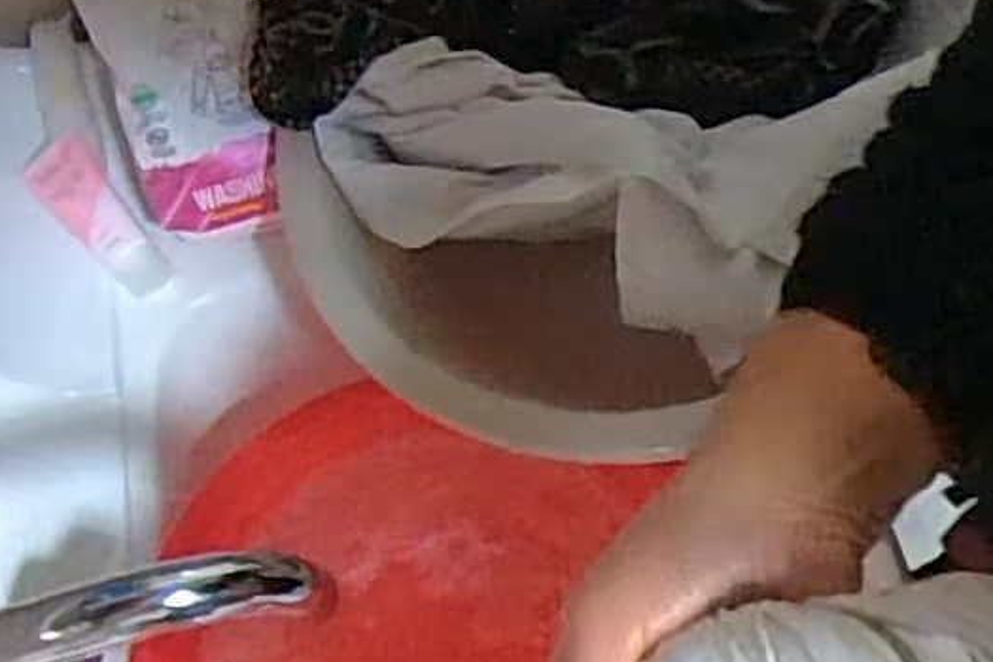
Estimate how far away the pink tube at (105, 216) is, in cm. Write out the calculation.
Endpoints: (44, 142), (148, 295)
Physical span ~ 10.7 cm
Apparent span = sqrt((148 - 44)**2 + (295 - 142)**2) = 185 px
Focal length ~ 1160 px
Distance from the camera = focal length * physical span / apparent span = 1160 * 10.7 / 185 = 67.1 cm
